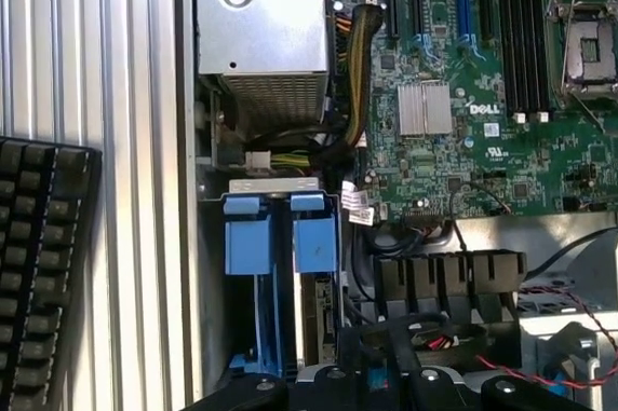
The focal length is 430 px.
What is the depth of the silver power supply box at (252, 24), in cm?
20.7
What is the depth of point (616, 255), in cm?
28.1
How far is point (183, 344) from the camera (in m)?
0.357
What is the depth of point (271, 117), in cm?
30.4
